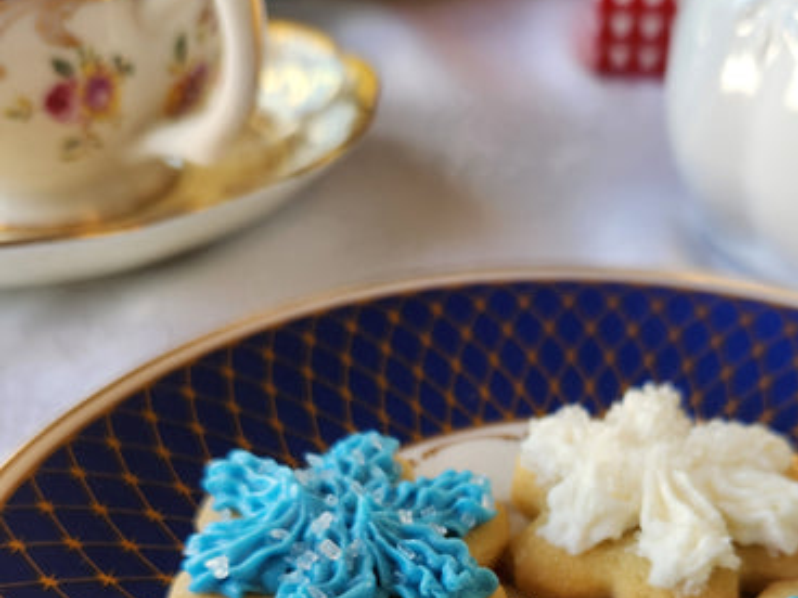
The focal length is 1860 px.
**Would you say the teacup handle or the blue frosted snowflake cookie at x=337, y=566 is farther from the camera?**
The teacup handle.

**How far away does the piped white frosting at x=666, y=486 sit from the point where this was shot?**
Around 32.1 centimetres.

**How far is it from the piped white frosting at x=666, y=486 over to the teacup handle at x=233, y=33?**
Around 13.1 centimetres.

